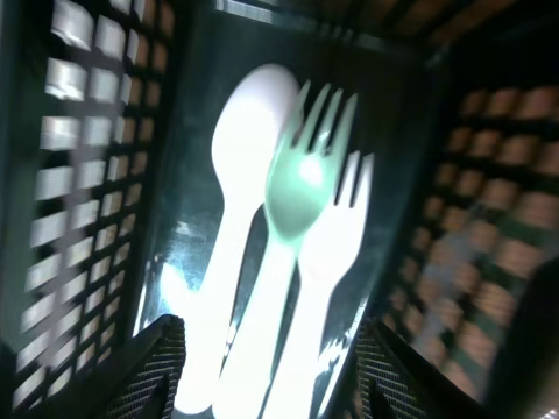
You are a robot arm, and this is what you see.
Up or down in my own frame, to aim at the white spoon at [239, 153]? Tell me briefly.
The gripper should go up.
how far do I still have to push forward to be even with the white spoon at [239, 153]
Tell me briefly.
1.8 inches along the approach axis.
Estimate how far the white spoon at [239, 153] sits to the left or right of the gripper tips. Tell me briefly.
0.4 inches left.
